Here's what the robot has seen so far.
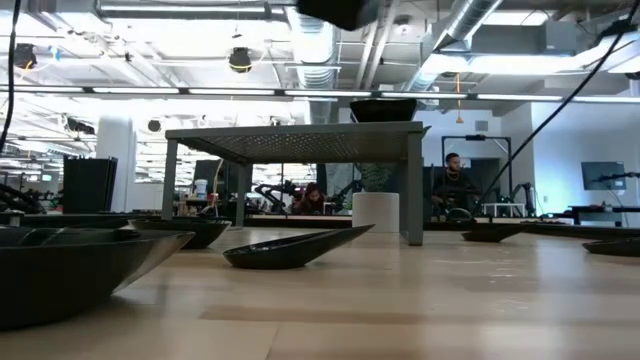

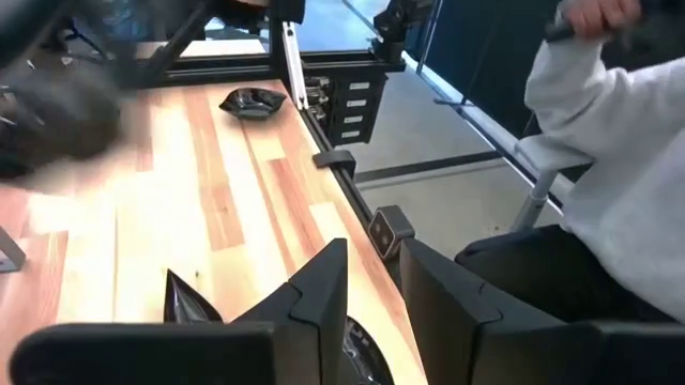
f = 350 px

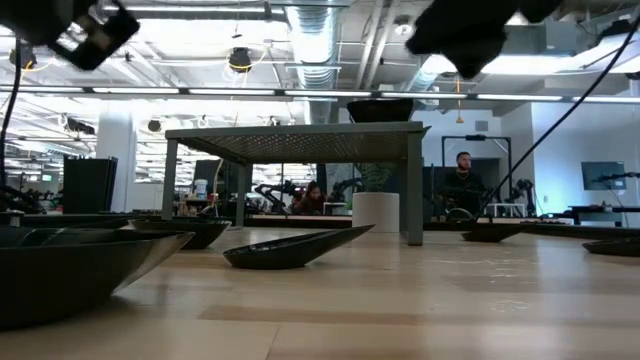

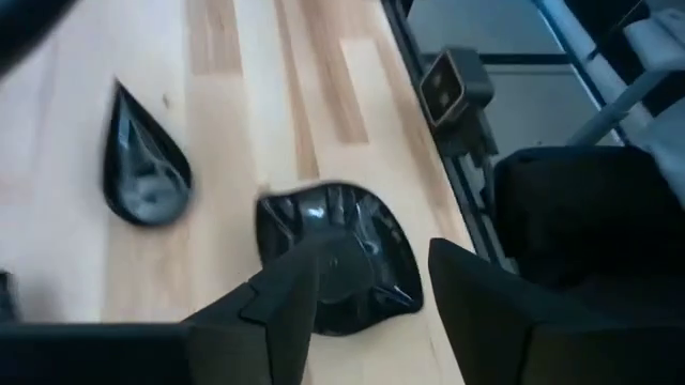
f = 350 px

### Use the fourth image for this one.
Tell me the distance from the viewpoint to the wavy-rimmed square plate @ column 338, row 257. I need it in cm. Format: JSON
{"estimate_cm": 20.0}

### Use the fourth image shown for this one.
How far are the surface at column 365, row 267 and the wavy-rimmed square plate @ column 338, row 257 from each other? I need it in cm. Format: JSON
{"estimate_cm": 1.7}

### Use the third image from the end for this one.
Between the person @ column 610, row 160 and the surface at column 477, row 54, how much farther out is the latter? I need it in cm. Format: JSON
{"estimate_cm": 158.8}

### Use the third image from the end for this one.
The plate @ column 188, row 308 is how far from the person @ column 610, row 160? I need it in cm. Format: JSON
{"estimate_cm": 73.1}

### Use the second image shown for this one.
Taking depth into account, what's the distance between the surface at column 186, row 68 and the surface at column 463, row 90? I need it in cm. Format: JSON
{"estimate_cm": 215.2}

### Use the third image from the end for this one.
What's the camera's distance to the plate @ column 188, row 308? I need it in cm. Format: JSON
{"estimate_cm": 31.7}

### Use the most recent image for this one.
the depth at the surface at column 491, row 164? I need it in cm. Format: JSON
{"estimate_cm": 24.8}

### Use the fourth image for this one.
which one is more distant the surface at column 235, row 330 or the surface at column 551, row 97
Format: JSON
{"estimate": "surface at column 551, row 97"}

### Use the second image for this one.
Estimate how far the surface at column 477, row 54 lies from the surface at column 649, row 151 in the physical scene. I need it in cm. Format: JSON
{"estimate_cm": 187.6}

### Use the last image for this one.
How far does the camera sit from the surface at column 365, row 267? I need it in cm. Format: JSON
{"estimate_cm": 20.1}

